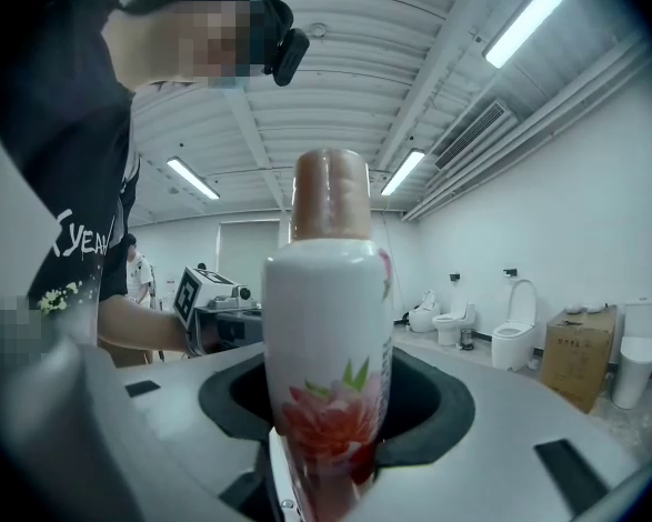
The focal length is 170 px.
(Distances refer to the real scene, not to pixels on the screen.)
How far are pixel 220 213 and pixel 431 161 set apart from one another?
194.05 inches

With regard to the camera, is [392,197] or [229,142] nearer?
[229,142]

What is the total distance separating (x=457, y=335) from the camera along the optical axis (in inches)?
85.99

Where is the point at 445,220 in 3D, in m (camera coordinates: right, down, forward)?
(2.627, -0.917, 3.145)

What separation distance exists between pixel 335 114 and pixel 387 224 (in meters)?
3.066

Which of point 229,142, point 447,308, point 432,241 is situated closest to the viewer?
point 229,142

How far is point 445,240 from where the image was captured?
3.199 m

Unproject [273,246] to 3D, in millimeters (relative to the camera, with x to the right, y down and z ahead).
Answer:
(-1349, -389, 4250)

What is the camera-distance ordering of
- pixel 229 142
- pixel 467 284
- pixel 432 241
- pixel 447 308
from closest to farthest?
1. pixel 229 142
2. pixel 467 284
3. pixel 447 308
4. pixel 432 241

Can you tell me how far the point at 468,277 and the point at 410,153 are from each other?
2.469 meters

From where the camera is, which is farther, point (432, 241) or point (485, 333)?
point (432, 241)

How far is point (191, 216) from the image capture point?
3947 millimetres

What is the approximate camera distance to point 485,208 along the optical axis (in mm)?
2085

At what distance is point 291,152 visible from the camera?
94.73 inches

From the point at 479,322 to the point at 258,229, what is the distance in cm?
536.2

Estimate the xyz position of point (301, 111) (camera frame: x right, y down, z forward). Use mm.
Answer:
(-317, -1798, 1641)

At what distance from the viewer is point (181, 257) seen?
396.8 cm

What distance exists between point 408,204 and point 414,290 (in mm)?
2252

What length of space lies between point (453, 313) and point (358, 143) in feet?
10.727

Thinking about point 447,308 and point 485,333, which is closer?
point 485,333

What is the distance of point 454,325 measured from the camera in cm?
221.4

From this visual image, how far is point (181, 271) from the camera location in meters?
3.929

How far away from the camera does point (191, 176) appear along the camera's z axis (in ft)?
6.865
